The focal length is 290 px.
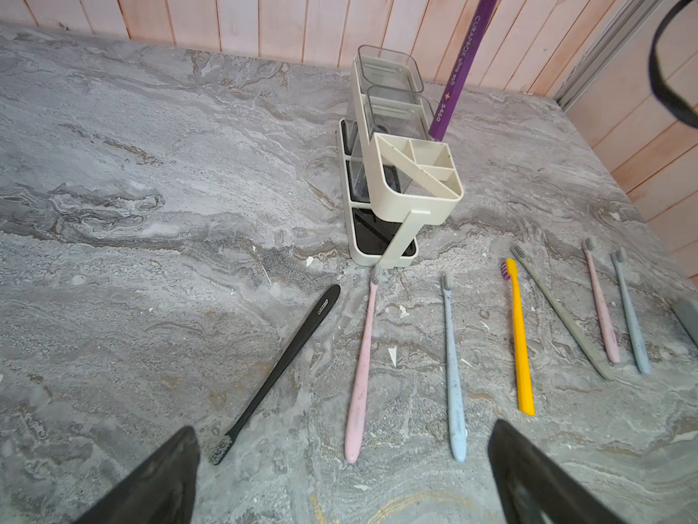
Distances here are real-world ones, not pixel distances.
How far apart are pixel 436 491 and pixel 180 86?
550 millimetres

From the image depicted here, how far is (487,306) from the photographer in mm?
359

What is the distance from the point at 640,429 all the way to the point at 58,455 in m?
0.554

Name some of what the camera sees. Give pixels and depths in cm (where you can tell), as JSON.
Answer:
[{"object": "yellow toothbrush", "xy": [521, 344], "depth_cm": 33.0}, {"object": "pink toothbrush", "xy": [363, 357], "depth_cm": 28.6}, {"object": "purple toothbrush", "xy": [460, 68]}, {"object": "holder", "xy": [419, 201], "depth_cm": 25.8}, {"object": "grey toothbrush", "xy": [562, 314], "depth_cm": 37.6}, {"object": "black toothbrush", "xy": [287, 357], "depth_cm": 27.0}]

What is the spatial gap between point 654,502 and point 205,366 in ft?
1.497

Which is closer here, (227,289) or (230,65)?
(227,289)

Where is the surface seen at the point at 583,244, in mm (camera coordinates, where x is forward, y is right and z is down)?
(456, 358, -24)

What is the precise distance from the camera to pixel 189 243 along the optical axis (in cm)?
30.8

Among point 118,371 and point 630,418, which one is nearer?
point 118,371

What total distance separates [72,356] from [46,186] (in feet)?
0.601

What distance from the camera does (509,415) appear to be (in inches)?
11.84

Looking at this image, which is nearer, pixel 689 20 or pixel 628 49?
pixel 689 20

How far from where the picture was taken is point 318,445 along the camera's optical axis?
0.248 metres

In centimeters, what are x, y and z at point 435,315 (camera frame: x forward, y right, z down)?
(33.6, 9.7, 5.8)

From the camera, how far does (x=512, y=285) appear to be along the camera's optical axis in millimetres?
366

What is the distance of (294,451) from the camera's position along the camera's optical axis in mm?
242

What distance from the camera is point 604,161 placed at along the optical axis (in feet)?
2.139

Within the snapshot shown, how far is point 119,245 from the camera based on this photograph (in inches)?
11.39
